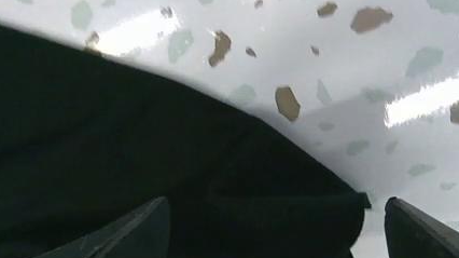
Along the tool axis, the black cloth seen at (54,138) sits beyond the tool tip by 91 mm.
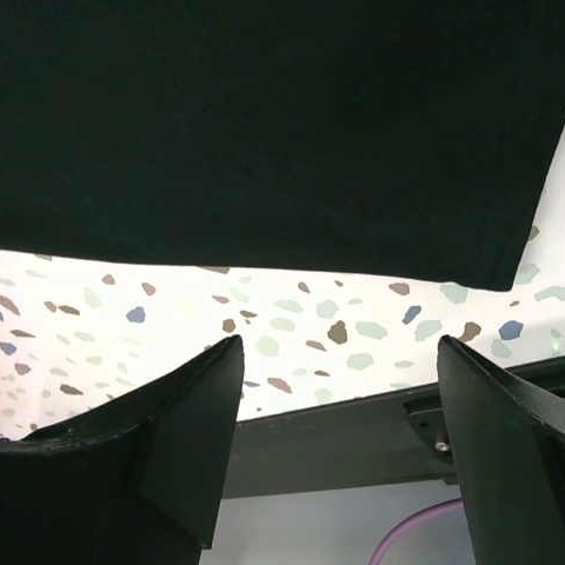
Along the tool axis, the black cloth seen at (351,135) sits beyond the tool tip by 82 mm.
